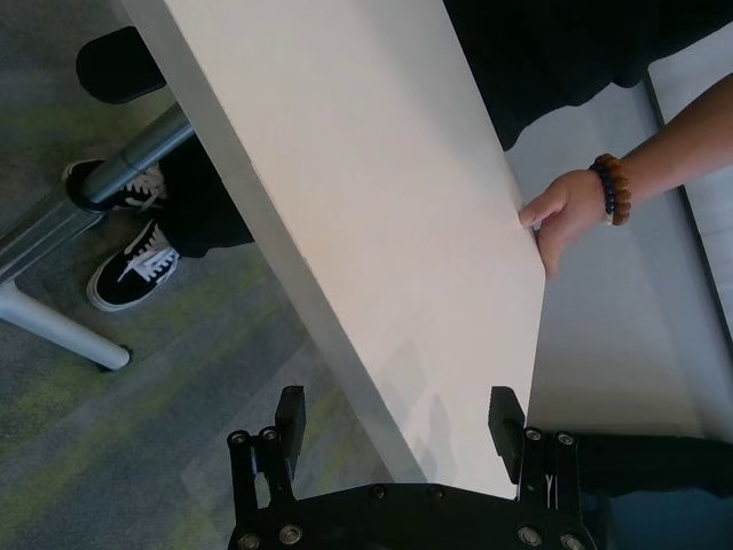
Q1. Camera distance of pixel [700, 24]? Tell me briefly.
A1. Roughly 51.2 cm.

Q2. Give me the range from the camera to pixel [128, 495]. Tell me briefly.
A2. 80.7 cm from the camera.

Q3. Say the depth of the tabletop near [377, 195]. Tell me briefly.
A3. Close to 21.3 cm.

